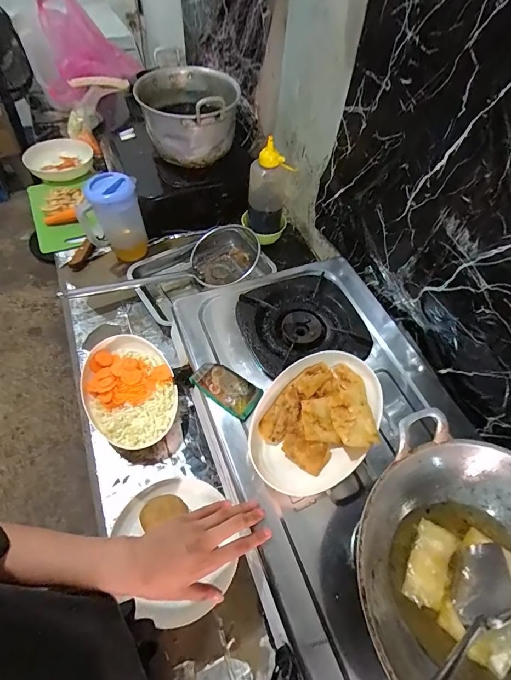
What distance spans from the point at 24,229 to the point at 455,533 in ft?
8.25

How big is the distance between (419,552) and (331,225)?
0.64 meters

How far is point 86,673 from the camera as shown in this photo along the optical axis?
301mm

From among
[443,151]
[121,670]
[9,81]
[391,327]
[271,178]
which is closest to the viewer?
[121,670]

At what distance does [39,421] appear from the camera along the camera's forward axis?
151.0cm

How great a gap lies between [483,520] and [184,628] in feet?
1.41

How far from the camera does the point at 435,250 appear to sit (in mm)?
580

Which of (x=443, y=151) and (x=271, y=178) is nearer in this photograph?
(x=443, y=151)

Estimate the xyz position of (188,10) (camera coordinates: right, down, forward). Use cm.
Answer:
(-23.6, -115.9, 126.4)

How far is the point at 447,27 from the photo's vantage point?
45.8 cm

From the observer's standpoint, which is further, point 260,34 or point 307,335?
point 260,34

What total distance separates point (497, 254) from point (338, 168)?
1.288 ft

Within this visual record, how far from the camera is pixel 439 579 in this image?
416mm

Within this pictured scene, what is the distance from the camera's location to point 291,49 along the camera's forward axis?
775mm

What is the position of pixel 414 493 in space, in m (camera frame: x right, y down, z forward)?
(0.200, 0.192, 0.451)

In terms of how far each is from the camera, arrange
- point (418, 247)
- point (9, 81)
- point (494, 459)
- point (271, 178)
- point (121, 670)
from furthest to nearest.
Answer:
point (9, 81) → point (271, 178) → point (418, 247) → point (494, 459) → point (121, 670)

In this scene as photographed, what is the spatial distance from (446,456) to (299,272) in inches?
16.86

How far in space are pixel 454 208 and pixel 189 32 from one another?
4.566 feet

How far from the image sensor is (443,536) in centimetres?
43.8

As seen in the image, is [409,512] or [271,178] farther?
[271,178]

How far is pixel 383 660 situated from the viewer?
32.5cm

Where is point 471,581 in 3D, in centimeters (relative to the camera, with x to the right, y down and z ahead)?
(25.6, 28.6, 42.5)

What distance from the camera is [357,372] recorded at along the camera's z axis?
56.7cm
